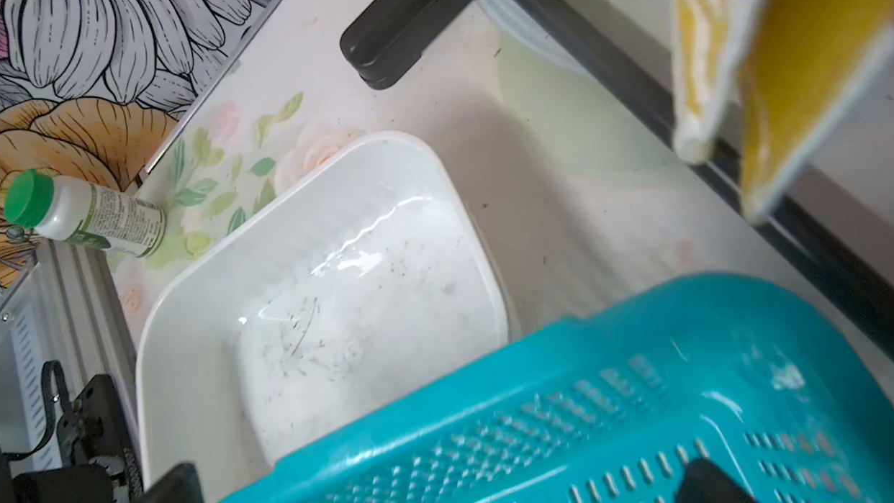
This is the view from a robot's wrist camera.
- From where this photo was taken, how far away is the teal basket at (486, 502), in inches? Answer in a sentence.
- It's roughly 10.3 inches from the lens.
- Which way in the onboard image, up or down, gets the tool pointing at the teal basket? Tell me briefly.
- Needs to go down.
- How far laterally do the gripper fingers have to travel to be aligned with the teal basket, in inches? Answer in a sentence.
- My estimate is 1.0 inches to the right.
